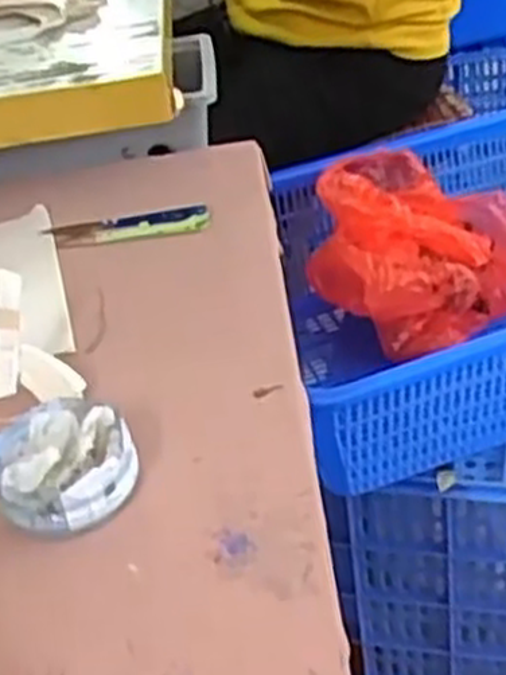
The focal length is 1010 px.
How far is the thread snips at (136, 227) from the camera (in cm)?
71.7
